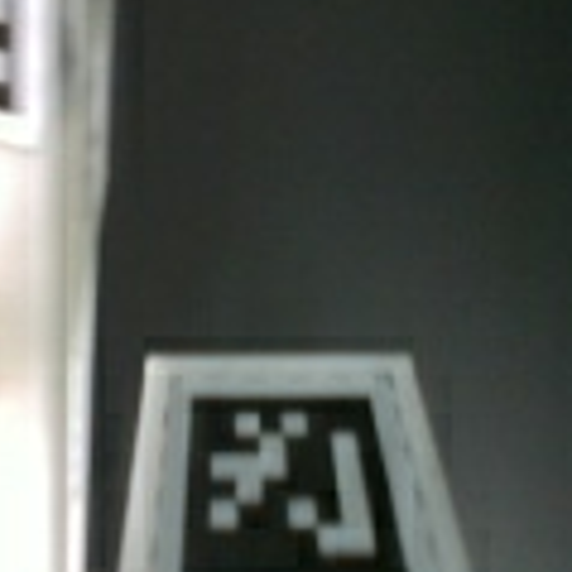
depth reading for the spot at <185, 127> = 216 mm
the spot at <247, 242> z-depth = 226 mm
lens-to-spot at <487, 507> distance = 255 mm
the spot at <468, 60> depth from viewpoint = 222 mm
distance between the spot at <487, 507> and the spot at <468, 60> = 85 mm
